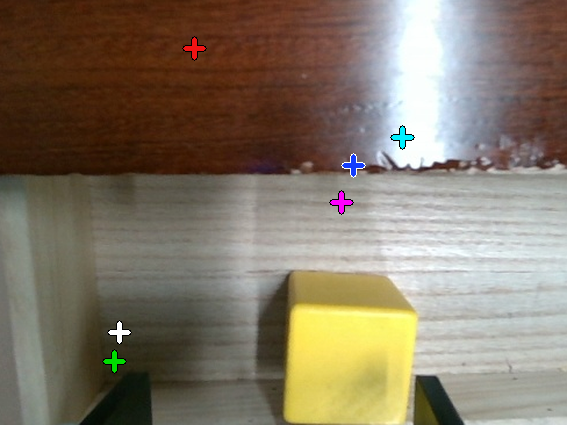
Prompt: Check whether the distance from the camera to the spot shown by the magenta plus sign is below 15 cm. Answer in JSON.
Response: {"value": false}

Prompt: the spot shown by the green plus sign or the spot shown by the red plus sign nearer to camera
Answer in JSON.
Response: {"value": "spot shown by the red plus sign"}

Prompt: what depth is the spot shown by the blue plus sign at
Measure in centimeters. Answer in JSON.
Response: {"value_cm": 12.1}

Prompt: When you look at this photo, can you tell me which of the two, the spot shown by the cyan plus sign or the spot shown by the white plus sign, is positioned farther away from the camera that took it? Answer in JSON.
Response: {"value": "spot shown by the white plus sign"}

